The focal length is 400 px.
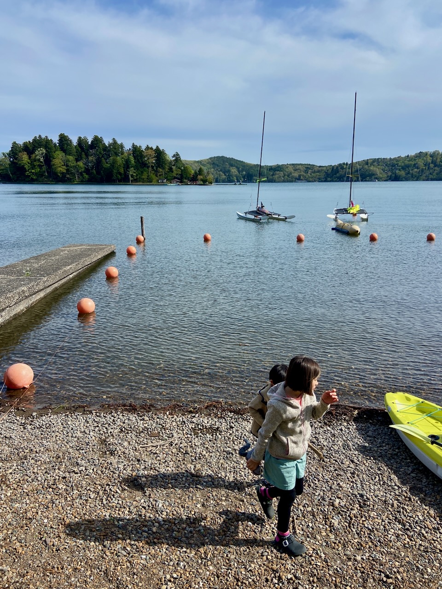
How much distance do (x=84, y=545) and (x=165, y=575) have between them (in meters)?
1.03

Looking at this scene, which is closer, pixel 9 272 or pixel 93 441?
pixel 93 441

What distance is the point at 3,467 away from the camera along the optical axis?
19.9 ft

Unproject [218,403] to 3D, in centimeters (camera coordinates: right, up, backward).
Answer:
(-6, -228, -834)

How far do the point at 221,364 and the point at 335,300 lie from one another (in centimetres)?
780

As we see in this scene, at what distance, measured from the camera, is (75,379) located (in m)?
9.58

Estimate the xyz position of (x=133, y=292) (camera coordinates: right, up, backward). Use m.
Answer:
(-3.91, 0.07, -17.91)

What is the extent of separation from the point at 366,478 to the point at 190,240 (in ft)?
98.1

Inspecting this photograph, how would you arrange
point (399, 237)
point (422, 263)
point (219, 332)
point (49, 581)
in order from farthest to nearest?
point (399, 237)
point (422, 263)
point (219, 332)
point (49, 581)

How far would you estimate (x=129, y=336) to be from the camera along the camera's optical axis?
12406 millimetres

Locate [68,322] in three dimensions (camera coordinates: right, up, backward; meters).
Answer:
(-5.37, -0.98, -14.09)

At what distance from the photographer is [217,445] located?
661 cm

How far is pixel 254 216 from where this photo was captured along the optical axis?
50.0 metres

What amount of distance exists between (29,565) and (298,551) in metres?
2.90

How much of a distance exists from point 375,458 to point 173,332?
24.9 ft

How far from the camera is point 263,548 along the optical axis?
14.9 feet

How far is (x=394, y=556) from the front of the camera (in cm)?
448

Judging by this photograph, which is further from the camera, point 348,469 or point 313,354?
point 313,354

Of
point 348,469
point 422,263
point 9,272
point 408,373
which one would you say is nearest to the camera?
point 348,469

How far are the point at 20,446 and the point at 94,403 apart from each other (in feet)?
6.29

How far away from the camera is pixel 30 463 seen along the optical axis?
241 inches

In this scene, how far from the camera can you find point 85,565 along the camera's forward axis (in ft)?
14.0

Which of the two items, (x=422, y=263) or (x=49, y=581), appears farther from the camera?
(x=422, y=263)
